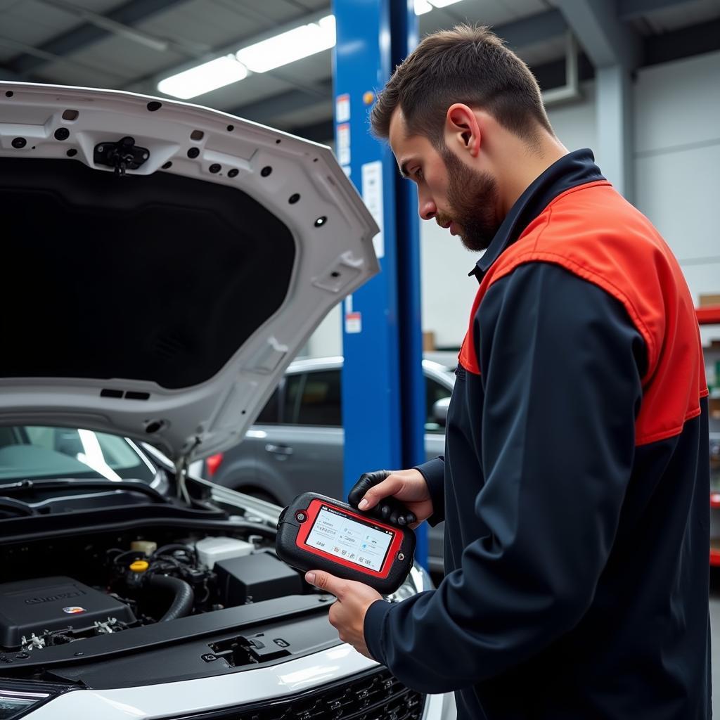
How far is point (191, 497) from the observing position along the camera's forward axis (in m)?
2.64

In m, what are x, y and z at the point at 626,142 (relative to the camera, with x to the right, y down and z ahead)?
(3.04, -2.48, 8.30)

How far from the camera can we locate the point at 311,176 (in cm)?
194

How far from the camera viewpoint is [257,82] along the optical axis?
959 cm

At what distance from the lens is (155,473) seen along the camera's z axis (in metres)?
2.79

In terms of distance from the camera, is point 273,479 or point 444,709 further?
point 273,479

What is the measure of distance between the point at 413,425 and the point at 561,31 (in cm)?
622

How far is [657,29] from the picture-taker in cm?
831

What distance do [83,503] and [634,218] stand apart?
1.96 metres

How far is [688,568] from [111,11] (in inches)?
322

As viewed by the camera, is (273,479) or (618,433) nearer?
(618,433)

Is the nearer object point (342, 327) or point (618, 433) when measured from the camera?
point (618, 433)

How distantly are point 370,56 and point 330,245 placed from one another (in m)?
1.41

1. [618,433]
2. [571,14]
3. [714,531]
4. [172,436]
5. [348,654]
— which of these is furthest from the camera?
[571,14]

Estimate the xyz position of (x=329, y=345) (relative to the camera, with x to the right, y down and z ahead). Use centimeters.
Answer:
(-48, -23, 1152)

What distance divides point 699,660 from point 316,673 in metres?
0.78

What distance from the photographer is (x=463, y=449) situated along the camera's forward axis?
1070mm

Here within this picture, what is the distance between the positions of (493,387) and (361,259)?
138cm

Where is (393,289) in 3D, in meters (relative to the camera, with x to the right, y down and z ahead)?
(0.15, -0.32, 3.25)

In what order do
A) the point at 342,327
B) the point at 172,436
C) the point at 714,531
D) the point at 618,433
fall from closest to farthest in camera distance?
the point at 618,433 → the point at 172,436 → the point at 342,327 → the point at 714,531

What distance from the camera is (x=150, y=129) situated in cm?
167

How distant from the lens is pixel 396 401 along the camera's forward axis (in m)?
3.31

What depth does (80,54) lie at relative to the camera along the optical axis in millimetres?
8562
